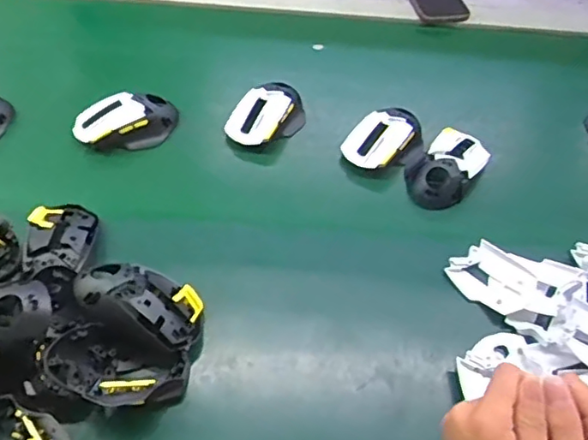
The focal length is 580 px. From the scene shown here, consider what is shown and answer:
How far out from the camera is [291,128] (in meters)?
0.706

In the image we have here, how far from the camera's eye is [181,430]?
492mm

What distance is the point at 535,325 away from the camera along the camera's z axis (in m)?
0.542

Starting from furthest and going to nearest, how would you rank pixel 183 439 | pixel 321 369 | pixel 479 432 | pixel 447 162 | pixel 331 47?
pixel 331 47 > pixel 447 162 > pixel 321 369 > pixel 183 439 > pixel 479 432

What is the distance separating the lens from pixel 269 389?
0.526m

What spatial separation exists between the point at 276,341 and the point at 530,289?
0.253 m

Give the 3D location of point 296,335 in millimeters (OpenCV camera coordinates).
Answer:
(2, 109, 554)

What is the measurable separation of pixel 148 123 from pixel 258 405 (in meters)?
0.341

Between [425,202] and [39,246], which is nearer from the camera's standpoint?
[39,246]

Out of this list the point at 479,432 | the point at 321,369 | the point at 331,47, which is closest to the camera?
the point at 479,432

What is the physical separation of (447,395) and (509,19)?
2.057ft

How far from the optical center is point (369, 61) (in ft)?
2.640

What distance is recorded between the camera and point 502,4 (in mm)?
899

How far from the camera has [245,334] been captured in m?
0.551

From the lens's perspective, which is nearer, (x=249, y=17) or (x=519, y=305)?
(x=519, y=305)

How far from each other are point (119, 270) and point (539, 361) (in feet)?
1.268

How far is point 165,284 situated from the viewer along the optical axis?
52.5 cm

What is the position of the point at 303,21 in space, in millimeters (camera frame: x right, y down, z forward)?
(14, -282, 831)

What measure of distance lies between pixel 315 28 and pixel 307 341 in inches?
18.59

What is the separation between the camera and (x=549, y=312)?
55.1 cm

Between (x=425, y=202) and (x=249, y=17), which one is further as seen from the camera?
(x=249, y=17)

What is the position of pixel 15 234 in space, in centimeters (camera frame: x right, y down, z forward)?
(-25.9, 1.4, 54.4)

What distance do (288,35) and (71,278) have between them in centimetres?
46.7
